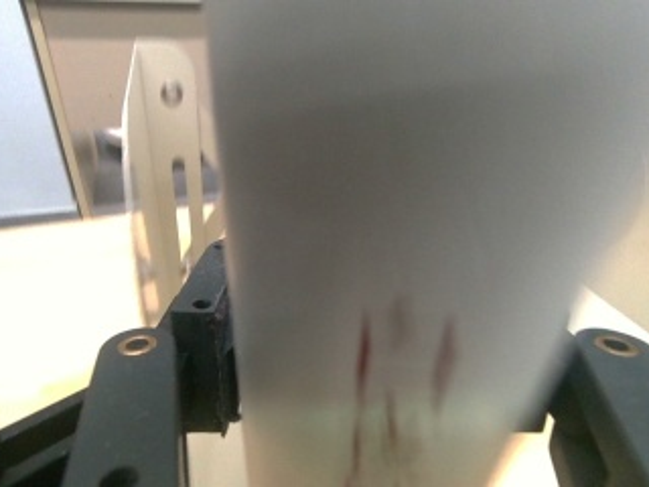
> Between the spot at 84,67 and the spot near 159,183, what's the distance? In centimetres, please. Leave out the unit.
125.7
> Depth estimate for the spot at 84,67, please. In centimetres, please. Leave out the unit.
121.4
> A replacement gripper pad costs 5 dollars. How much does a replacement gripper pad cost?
5 dollars
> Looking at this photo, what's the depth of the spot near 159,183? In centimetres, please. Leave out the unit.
21.6
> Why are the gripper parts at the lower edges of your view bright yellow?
They aren't bright yellow; they are black or dark grey.
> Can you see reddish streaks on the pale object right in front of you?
Yes, there are reddish streaks.
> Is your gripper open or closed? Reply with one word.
Open
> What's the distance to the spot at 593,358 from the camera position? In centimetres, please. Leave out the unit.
6.7
